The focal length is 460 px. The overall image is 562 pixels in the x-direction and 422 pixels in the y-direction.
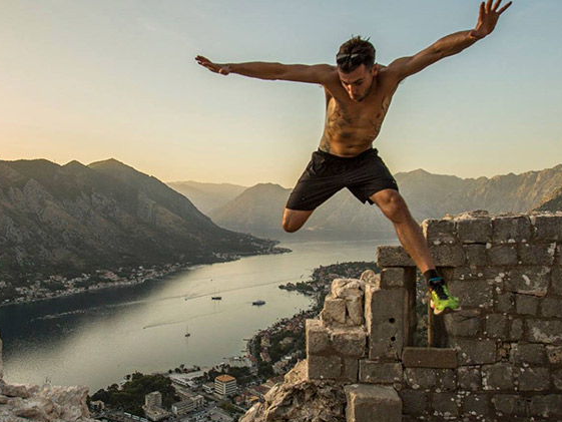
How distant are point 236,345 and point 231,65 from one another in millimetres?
38541

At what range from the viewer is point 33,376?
28777mm

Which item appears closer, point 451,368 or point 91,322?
point 451,368

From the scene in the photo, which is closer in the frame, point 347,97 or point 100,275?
point 347,97

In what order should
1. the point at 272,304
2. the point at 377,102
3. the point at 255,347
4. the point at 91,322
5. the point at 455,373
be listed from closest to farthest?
the point at 377,102 → the point at 455,373 → the point at 255,347 → the point at 91,322 → the point at 272,304

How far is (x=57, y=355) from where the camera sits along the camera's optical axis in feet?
111

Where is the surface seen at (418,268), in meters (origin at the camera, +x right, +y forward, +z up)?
(1.19, 4.28, -0.51)

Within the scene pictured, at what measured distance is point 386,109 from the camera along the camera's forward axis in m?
3.76

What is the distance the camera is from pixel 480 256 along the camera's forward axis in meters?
4.61

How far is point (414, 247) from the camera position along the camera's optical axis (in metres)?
3.95

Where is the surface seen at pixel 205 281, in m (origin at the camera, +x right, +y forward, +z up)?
(-11.96, 70.01, -10.95)

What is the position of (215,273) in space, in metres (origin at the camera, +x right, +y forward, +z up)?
(-11.51, 77.66, -10.73)

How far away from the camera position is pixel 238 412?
2525 centimetres

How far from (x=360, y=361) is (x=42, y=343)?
38.6m

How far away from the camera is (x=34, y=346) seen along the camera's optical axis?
3473 cm

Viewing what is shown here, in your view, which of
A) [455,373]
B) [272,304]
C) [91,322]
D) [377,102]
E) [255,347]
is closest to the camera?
[377,102]

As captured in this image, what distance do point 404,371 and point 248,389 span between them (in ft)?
84.2

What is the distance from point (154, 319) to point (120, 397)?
21.3 meters

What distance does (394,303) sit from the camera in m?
4.58

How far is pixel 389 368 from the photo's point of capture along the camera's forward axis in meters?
4.59

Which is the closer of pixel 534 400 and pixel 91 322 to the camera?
pixel 534 400

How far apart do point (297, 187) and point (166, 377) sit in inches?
1126

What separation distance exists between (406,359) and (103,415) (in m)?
24.6
